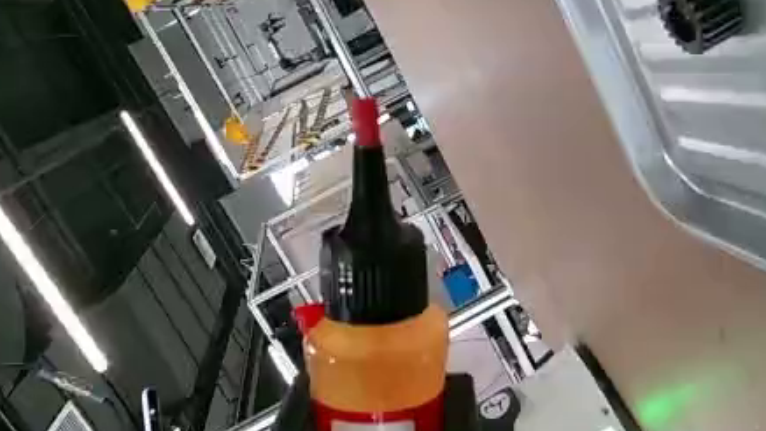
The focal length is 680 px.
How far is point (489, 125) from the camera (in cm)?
65.6
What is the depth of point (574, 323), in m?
0.771
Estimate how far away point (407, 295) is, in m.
0.128
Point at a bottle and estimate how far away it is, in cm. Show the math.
Pixel: (377, 339)
Edge pixels: (305, 339), (447, 339)
Apparent size = 447 - 305 = 142 px
True size ≈ 2.7 cm
Distance from the camera = focal length × true size / apparent size = 680 × 2.7 / 142 = 12.9 cm
